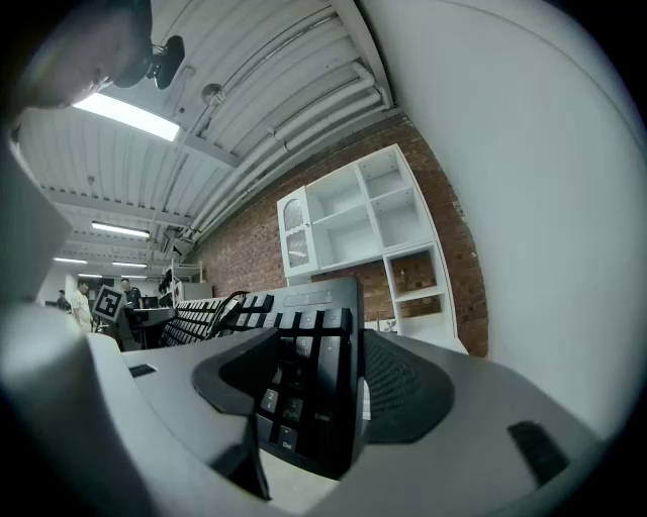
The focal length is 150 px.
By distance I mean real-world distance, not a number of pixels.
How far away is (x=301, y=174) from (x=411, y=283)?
4.788 feet

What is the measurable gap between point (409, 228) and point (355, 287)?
97.6cm

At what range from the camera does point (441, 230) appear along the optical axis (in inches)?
33.83

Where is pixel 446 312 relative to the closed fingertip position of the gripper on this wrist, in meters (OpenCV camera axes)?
(0.648, 0.253, 0.546)

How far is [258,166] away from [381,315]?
186.0 centimetres

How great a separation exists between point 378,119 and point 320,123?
559 millimetres

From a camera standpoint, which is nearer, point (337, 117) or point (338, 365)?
point (338, 365)

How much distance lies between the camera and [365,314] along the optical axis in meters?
1.074

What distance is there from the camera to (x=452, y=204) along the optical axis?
82.4cm

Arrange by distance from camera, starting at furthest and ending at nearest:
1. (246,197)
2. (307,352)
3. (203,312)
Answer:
(246,197) > (203,312) > (307,352)

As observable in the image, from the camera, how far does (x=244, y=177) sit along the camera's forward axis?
1.619m

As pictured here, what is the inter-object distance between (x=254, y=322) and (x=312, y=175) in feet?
5.166

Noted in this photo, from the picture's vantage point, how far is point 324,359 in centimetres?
9.1

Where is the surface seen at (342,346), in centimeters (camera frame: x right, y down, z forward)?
(1.2, 6.3, 9.4)

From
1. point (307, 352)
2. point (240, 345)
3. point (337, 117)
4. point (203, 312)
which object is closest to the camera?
point (240, 345)

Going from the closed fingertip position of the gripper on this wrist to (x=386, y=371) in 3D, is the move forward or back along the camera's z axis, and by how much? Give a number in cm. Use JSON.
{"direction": "back", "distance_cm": 3.5}

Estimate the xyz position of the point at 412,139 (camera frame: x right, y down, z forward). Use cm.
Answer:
(71.9, -93.7, 96.9)

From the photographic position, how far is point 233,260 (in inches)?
80.55

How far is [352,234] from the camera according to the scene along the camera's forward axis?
1113 millimetres

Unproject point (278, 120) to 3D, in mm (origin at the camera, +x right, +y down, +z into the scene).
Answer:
(-484, -1408, 1263)

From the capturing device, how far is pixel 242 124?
47.21 inches

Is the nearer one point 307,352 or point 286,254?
point 307,352

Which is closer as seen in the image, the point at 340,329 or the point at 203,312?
the point at 340,329

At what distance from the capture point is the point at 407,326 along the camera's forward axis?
2.742 feet

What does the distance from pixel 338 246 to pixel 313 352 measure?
42.45 inches

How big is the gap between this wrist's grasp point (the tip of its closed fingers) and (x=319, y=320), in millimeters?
5

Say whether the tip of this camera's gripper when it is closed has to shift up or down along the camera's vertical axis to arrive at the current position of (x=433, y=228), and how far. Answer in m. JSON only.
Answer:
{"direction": "up", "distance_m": 0.179}
